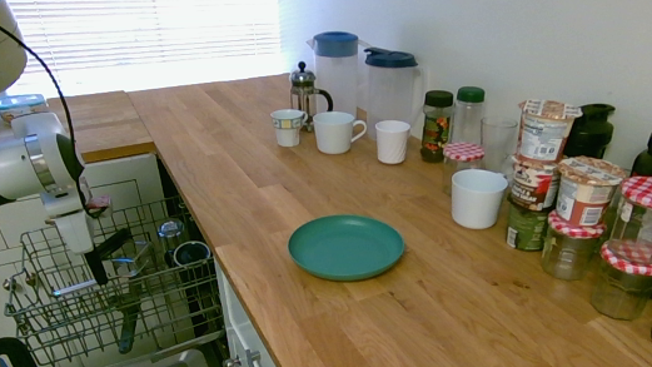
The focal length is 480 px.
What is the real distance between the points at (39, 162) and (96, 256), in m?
0.250
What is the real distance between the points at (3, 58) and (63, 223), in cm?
33.0
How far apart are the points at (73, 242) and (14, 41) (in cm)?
37.3
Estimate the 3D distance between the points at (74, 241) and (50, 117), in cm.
23.0
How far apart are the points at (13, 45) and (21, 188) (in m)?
0.263
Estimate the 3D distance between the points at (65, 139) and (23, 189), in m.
0.110
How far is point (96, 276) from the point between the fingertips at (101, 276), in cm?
1.4
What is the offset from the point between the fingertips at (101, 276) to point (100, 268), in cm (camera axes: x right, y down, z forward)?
0.7, -1.7, -1.8
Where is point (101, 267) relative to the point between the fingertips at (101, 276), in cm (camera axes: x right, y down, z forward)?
0.9, -1.9, -1.8
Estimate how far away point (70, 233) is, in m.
0.893
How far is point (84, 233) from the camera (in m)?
0.903
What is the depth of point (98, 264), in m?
1.010
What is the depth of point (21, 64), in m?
0.666
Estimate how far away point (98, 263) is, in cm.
100.8
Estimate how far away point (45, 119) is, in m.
0.867
